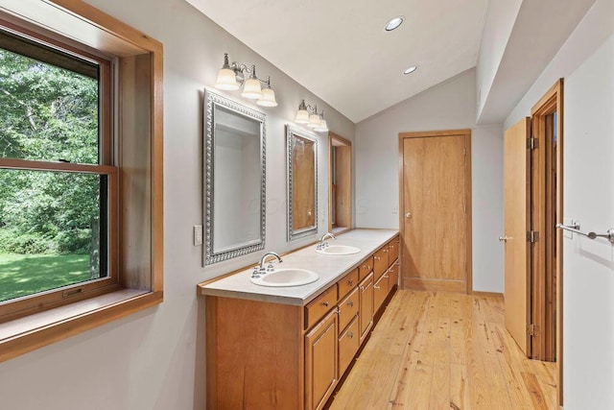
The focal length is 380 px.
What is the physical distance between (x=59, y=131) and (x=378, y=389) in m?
2.29

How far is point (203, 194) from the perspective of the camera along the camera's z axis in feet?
6.70

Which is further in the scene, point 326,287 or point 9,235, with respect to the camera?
point 326,287

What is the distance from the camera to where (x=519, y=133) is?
3.02 m

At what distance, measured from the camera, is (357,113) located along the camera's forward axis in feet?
15.5

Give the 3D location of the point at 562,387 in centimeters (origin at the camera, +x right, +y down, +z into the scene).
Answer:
(144, 103, 216)

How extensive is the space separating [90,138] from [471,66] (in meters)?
4.29

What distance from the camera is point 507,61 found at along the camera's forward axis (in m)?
2.38

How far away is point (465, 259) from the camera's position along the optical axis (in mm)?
4758

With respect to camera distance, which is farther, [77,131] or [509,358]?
[509,358]

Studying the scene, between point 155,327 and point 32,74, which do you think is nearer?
point 32,74

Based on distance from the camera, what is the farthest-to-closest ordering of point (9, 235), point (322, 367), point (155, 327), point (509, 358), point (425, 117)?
1. point (425, 117)
2. point (509, 358)
3. point (322, 367)
4. point (155, 327)
5. point (9, 235)

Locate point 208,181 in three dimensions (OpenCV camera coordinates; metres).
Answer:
(-0.53, -0.12, 2.06)

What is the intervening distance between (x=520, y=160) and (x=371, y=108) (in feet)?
6.98

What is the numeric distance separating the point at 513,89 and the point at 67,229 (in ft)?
10.4

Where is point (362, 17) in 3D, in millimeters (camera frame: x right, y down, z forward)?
(371, -1259, 2574)

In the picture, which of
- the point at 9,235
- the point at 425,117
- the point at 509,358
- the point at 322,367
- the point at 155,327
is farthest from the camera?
the point at 425,117

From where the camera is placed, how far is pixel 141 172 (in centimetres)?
168

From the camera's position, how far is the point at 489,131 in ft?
15.2

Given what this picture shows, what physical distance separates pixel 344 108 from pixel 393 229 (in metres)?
1.70

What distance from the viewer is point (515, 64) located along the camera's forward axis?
2.44 m

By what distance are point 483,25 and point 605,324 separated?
2768 mm

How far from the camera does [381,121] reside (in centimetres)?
505
